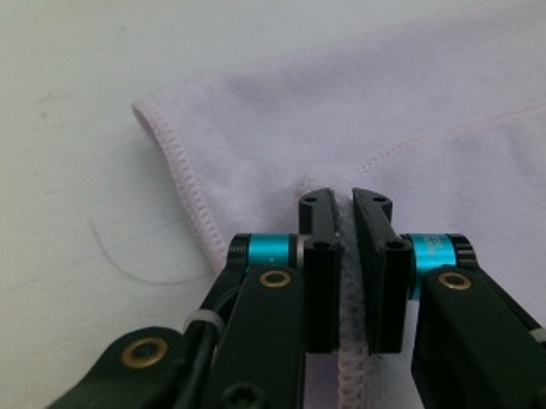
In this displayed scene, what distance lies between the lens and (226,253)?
11.7 cm

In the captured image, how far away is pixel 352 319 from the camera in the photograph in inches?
3.55

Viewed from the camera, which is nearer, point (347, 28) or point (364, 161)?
point (364, 161)

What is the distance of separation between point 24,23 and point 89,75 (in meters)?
0.053

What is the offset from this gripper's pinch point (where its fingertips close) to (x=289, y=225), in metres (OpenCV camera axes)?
(-0.014, 0.000, 0.020)

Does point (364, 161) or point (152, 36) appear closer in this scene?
point (364, 161)

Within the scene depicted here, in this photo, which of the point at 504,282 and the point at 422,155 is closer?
the point at 504,282

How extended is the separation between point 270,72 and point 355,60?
0.157ft

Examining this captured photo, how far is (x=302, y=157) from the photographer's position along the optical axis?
0.162 meters

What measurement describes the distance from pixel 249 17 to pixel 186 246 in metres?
0.138

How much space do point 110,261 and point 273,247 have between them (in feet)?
0.226

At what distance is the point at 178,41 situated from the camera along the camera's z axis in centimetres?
18.9

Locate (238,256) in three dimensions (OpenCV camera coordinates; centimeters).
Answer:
(-0.8, 1.2, 8.7)

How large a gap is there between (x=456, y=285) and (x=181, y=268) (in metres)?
0.088

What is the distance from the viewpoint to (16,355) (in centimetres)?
11.2

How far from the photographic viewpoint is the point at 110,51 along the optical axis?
18.3 cm

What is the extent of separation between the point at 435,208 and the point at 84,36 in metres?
0.185

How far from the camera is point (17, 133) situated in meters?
0.155

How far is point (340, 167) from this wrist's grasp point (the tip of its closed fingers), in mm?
52

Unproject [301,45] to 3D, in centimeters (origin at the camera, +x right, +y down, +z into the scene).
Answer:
(1.5, -8.3, 19.3)

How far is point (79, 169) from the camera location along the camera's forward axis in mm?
147

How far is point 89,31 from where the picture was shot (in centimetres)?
19.0

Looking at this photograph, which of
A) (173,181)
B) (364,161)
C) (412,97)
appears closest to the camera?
(173,181)

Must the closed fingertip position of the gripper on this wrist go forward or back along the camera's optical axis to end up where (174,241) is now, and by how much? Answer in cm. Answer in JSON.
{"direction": "forward", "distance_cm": 2.0}

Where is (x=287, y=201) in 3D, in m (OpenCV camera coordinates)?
(0.006, -0.001, 0.141)

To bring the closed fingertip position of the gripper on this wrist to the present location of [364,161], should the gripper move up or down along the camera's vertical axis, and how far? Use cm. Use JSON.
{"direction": "up", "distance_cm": 2.7}

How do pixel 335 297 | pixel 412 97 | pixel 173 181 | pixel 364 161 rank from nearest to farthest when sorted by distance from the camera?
pixel 335 297 < pixel 173 181 < pixel 364 161 < pixel 412 97
